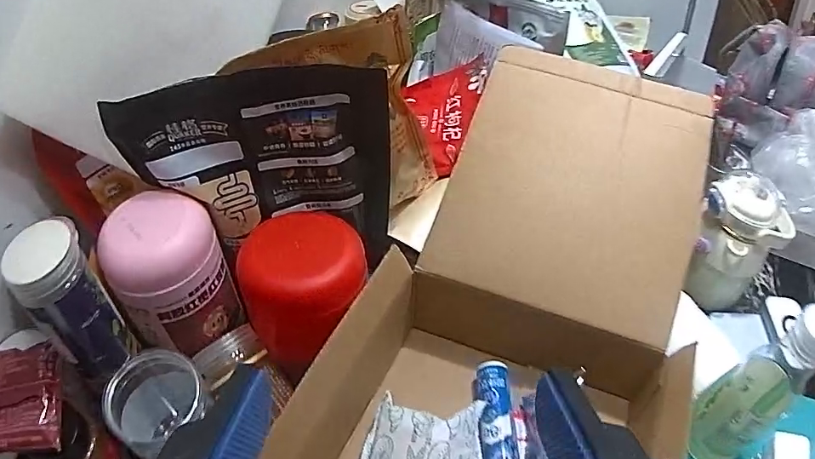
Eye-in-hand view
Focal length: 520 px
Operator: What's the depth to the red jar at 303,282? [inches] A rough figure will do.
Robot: 14 inches
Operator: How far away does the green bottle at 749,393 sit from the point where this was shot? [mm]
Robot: 333 millimeters
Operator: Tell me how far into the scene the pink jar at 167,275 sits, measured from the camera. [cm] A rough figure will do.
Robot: 38 centimeters
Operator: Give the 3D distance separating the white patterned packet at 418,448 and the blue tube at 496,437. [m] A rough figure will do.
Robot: 0.07 meters
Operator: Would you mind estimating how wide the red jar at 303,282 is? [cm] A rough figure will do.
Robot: 9 centimeters
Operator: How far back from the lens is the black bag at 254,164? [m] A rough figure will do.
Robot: 0.43 meters
